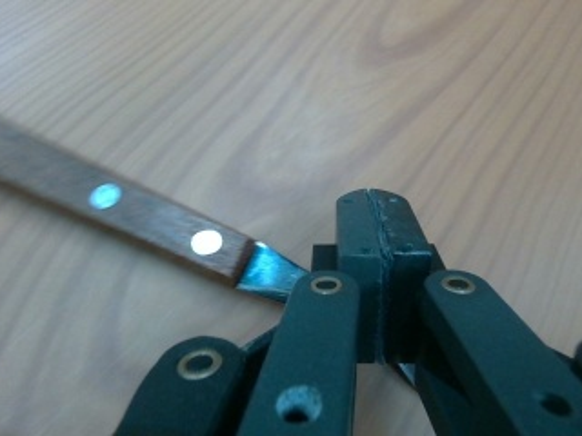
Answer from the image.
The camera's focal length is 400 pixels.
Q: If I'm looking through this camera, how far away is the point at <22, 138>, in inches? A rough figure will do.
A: 4 in
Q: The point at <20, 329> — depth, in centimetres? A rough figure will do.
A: 10 cm
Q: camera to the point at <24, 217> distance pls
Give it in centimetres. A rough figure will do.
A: 11 cm
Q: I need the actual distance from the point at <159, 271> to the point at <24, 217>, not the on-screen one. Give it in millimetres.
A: 37 mm
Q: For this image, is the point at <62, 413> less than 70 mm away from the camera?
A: No
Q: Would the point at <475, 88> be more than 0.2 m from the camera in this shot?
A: No
